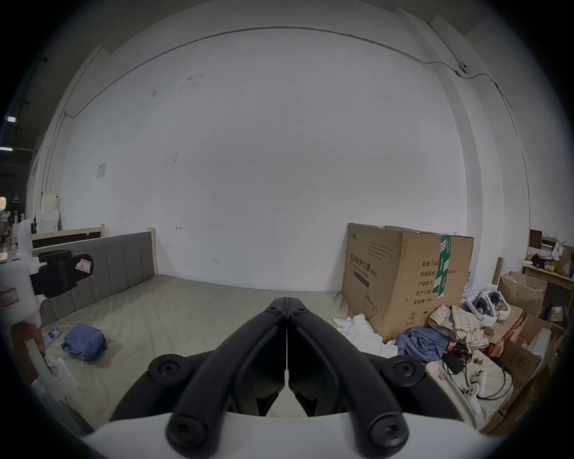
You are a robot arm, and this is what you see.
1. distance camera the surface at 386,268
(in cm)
Approximately 60.9 cm
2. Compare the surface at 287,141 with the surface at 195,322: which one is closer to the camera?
The surface at 195,322
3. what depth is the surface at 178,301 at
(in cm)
Approximately 80.6 cm
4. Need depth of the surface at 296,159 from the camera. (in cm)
Approximately 109.7 cm
